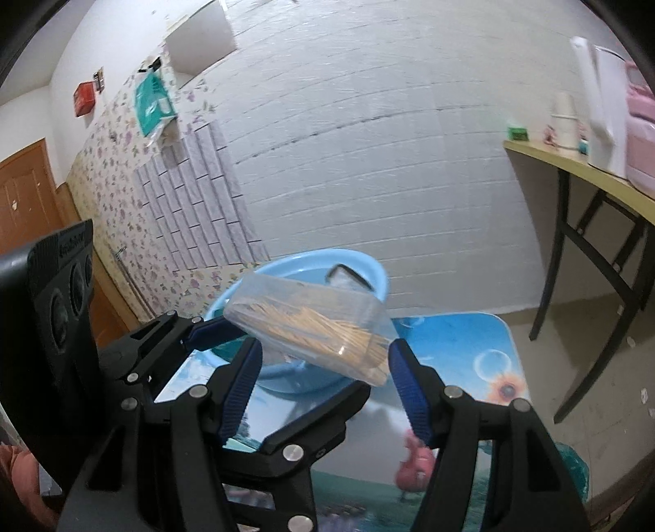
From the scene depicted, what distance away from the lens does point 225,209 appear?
2.957 feet

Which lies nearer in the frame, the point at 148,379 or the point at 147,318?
the point at 148,379

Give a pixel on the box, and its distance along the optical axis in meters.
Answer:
(311, 327), 0.112 meters

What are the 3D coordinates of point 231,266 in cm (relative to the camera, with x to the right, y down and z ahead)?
(-41.5, -4.4, 106.5)

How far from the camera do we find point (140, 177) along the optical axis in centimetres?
90.2

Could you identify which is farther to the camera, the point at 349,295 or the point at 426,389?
the point at 349,295

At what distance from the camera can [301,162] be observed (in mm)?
735

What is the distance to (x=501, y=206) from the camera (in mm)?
629

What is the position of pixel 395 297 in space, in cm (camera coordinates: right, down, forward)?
(26.9, 8.2, 93.4)

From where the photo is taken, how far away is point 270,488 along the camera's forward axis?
0.198 ft

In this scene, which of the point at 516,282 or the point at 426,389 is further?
the point at 516,282

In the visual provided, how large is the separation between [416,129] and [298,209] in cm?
46.6

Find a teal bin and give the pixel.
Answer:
(573, 471)

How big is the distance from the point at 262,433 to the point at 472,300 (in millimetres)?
885

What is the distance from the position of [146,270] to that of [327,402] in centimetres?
162.4

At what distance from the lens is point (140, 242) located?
1.152 m

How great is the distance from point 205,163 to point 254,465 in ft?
3.242

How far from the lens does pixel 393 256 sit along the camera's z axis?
2.762 ft

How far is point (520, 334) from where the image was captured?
30.80 inches

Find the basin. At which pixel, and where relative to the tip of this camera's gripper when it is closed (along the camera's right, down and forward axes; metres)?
(369, 266), offset (0.057, -0.050, 0.201)
